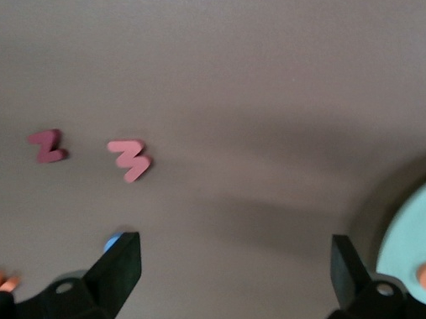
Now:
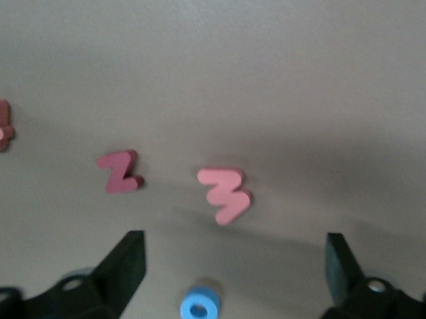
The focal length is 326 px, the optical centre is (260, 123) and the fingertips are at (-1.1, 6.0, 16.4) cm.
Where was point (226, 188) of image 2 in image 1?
[130, 154]
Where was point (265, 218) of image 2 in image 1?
[162, 176]
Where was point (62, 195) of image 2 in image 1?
[1, 167]
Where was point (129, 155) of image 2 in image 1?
[54, 133]
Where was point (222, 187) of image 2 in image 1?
[127, 154]
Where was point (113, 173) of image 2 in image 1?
[42, 148]
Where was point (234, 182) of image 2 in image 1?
[136, 150]
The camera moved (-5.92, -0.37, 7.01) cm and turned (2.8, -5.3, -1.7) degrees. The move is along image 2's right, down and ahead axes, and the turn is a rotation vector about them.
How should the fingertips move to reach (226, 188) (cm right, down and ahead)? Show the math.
In image 1: (130, 154)
Lens distortion: small
Without the rotation = (130, 154) rotated by (-2.8, 5.3, 1.7) degrees = (162, 166)
Shift in x = 162 - 226 = -64 px
Pixels from centre = 162 - 260 = -98 px
Depth = (focal length * move right - pixels from centre * move ahead) / shift = (326 * (-5.92) - (-98) * 7.01) / (-64) = (-1929.92 - (-686.98)) / (-64) = -1242.94 / (-64) = 19.4 cm
Right of the camera = (x - centre x) * depth / focal length = (226 - 260) * 19.4 / 326 = -2.0 cm
Down from the camera = (y - centre y) * depth / focal length = (188 - 123) * 19.4 / 326 = 3.9 cm
From the fingertips = (right, down, depth) - fingertips = (-2.0, 3.9, 19.4) - (-1.1, 6.0, 16.4) = (-0.9, -2.1, 3.0) cm
Would closing now pinch that exact spot? no
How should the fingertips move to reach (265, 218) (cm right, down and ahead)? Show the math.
In image 1: (162, 176)
Lens distortion: small
Without the rotation = (162, 176) rotated by (-2.8, 5.3, 1.7) degrees = (192, 189)
Shift in x = 192 - 265 = -73 px
Pixels from centre = 192 - 260 = -68 px
Depth = (focal length * move right - pixels from centre * move ahead) / shift = (326 * (-5.92) - (-68) * 7.01) / (-73) = (-1929.92 - (-476.68)) / (-73) = -1453.24 / (-73) = 19.9 cm
Right of the camera = (x - centre x) * depth / focal length = (265 - 260) * 19.9 / 326 = 0.3 cm
Down from the camera = (y - centre y) * depth / focal length = (218 - 123) * 19.9 / 326 = 5.8 cm
From the fingertips = (right, down, depth) - fingertips = (0.3, 5.8, 19.9) - (-1.1, 6.0, 16.4) = (1.4, -0.2, 3.5) cm
Would closing now pinch that exact spot? no
